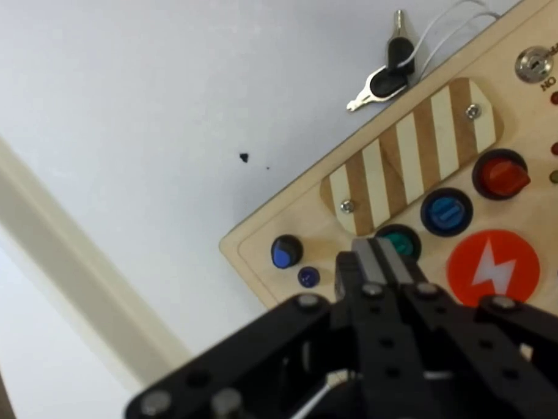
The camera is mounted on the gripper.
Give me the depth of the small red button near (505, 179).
19.0 cm
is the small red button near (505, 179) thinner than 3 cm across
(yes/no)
Yes
